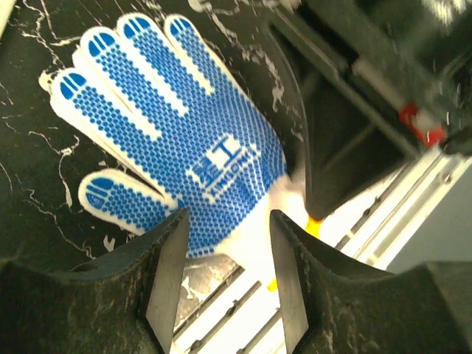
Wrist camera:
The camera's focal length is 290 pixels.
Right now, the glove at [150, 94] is 115 mm from the gripper tips.
